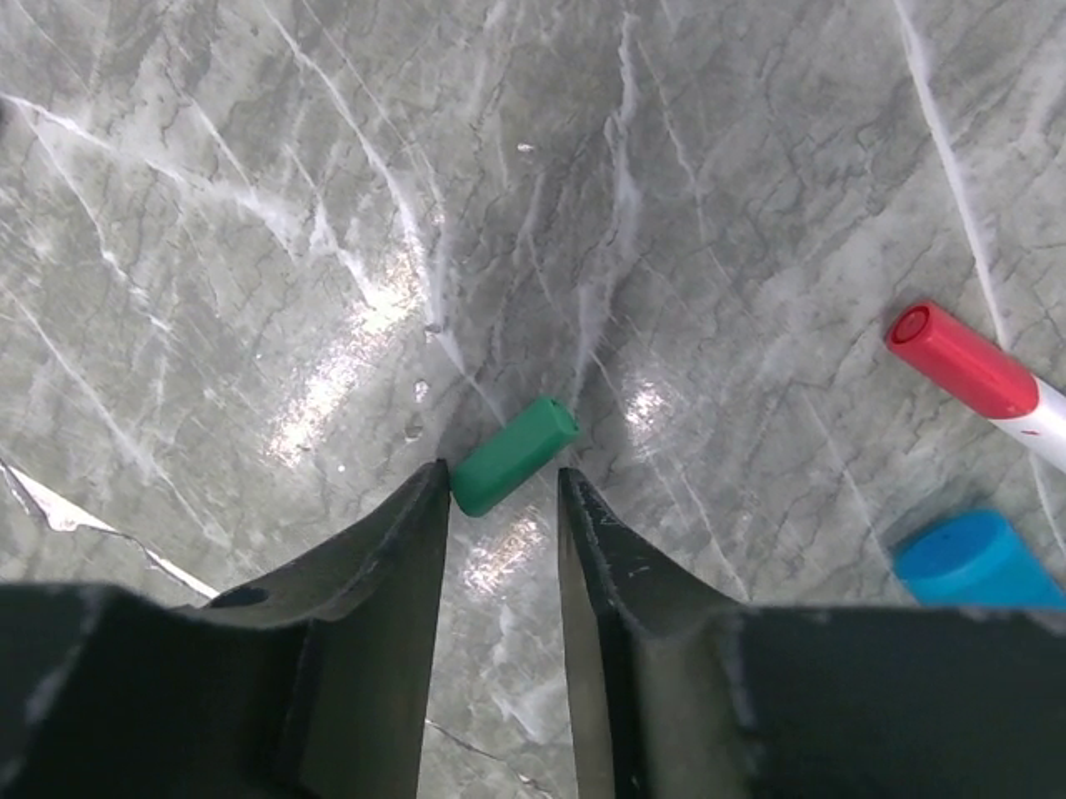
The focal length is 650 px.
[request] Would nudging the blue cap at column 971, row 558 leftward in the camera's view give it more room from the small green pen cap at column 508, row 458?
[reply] no
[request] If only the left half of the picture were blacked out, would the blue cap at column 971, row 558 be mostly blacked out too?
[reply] no
